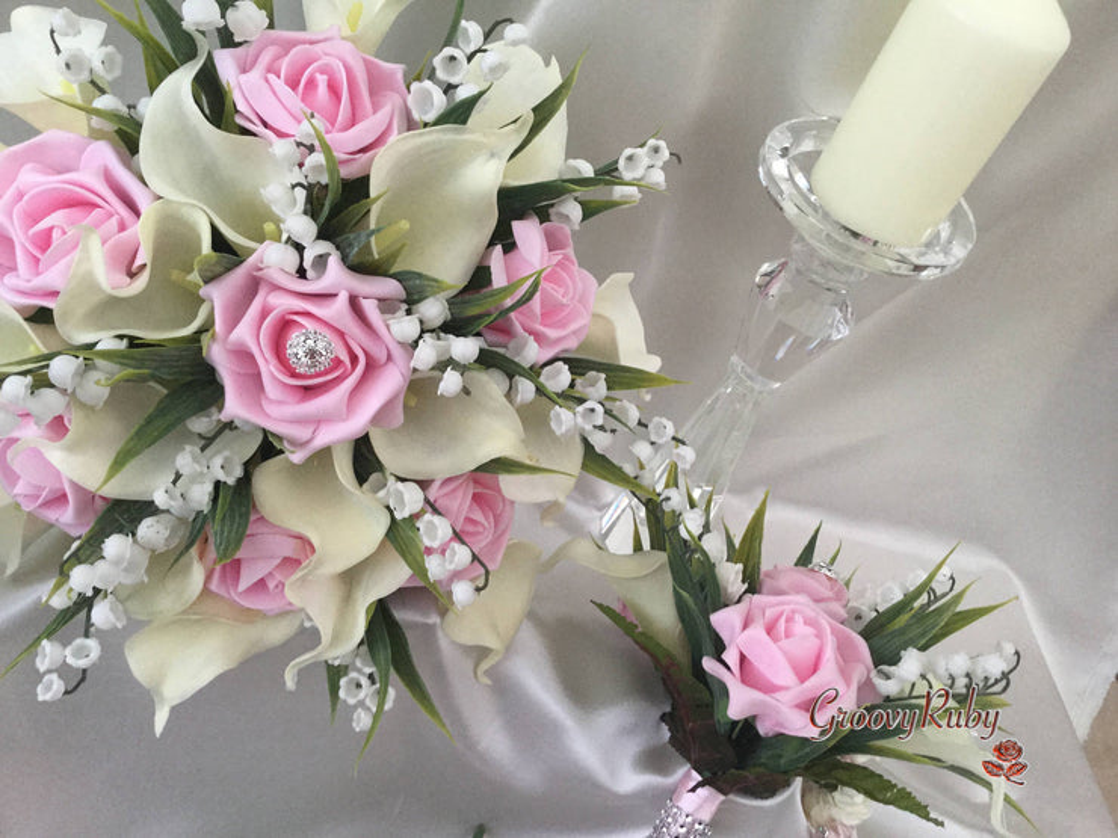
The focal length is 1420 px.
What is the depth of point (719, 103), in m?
0.704
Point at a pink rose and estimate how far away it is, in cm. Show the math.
Location: (307, 352)
Edge pixels: (203, 289), (402, 411)
Span in pixels = √((402 − 203)² + (411 − 289)²) = 233 px
Physical span ≈ 7.4 cm
Distance = focal length × physical span ÷ span in pixels = 1420 × 7.4 ÷ 233 = 45.1 cm
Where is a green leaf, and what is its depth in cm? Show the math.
Location: (381, 666)
Edge pixels: (358, 761), (379, 603)
Span in pixels = √((379 − 358)² + (761 − 603)²) = 159 px
Physical span ≈ 5.8 cm
Distance = focal length × physical span ÷ span in pixels = 1420 × 5.8 ÷ 159 = 51.8 cm
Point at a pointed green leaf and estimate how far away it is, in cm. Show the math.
Location: (410, 668)
Edge pixels: (379, 603), (450, 740)
Span in pixels = √((450 − 379)² + (740 − 603)²) = 154 px
Physical span ≈ 5.7 cm
Distance = focal length × physical span ÷ span in pixels = 1420 × 5.7 ÷ 154 = 52.6 cm
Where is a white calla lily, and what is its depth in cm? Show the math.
Location: (334, 542)
Edge pixels: (313, 458), (352, 648)
Span in pixels = √((352 − 313)² + (648 − 458)²) = 194 px
Physical span ≈ 6.6 cm
Distance = focal length × physical span ÷ span in pixels = 1420 × 6.6 ÷ 194 = 48.3 cm
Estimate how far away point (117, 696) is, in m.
0.566
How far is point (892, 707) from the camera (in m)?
0.518
